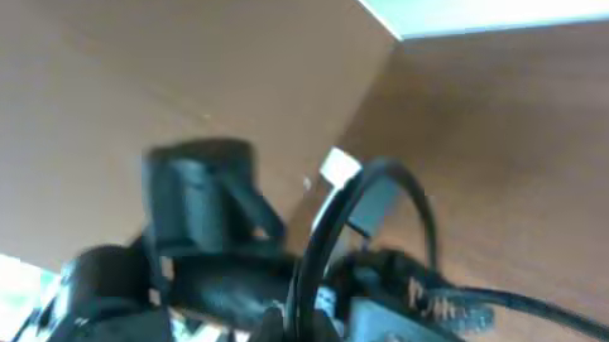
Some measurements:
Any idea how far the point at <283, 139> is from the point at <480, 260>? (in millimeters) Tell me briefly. Best guess: 496 mm.
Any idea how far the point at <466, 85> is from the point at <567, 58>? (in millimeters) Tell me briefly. Best guess: 167 mm.
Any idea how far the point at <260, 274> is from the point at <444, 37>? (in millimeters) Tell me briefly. Best guess: 786 mm.
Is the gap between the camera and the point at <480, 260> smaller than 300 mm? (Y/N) N.
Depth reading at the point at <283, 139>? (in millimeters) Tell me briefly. It's about 916 mm away.
